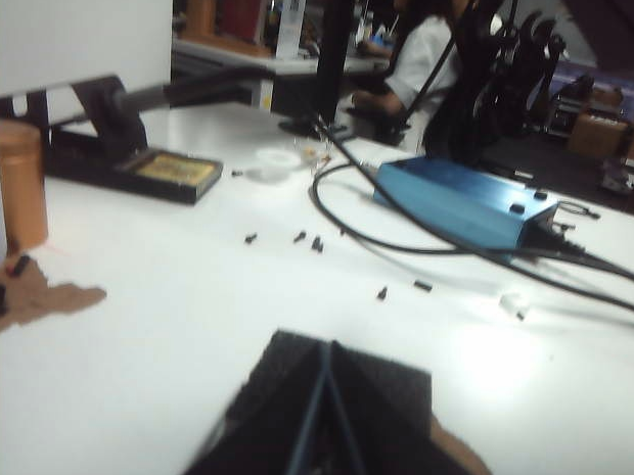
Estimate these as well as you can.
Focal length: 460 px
So how far away from us is the spot at pixel (121, 26) in this picture in meters? Format: JSON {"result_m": 0.546}
How far does the camera sit from the spot at pixel (602, 171) in meters? Format: JSON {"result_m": 3.194}
How far is the spot at pixel (92, 170) to the spot at pixel (45, 407) in meters? Format: JSON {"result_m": 0.225}
